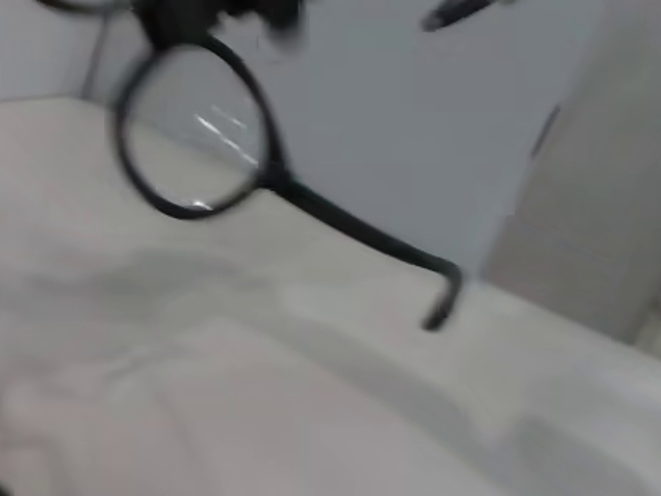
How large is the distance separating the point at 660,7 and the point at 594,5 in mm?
981

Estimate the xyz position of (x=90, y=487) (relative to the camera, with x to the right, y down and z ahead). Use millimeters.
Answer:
(-88, 88, 353)

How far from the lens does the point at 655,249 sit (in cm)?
183.3

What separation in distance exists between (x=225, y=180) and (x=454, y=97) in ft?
0.65

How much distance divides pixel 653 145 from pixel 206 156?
1.13m

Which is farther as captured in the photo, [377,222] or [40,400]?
[377,222]

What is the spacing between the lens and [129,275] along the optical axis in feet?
1.80

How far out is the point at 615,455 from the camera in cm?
57.7

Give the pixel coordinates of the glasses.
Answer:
[358,236]

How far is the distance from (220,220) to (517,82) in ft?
0.86

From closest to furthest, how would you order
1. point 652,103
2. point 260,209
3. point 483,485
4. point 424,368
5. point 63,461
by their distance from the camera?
point 63,461 < point 483,485 < point 424,368 < point 260,209 < point 652,103

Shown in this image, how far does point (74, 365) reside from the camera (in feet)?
1.42

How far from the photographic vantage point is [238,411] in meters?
0.45

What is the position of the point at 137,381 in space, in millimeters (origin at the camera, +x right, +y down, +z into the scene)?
(-88, 61, 440)

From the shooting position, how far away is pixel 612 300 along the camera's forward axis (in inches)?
73.54

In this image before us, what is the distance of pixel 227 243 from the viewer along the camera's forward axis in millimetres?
667

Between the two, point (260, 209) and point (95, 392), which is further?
point (260, 209)

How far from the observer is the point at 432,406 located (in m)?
0.54
